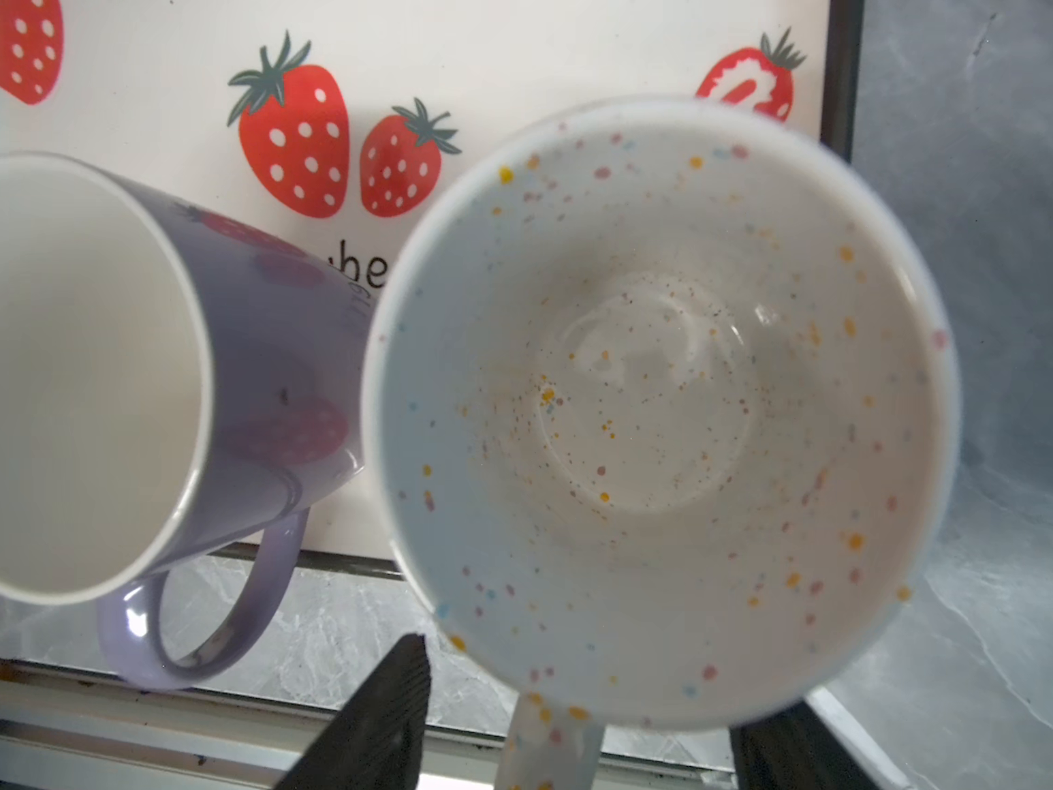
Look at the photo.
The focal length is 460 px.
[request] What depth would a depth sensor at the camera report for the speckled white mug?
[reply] Approx. 15.3 centimeters
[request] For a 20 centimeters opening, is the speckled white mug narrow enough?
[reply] Yes
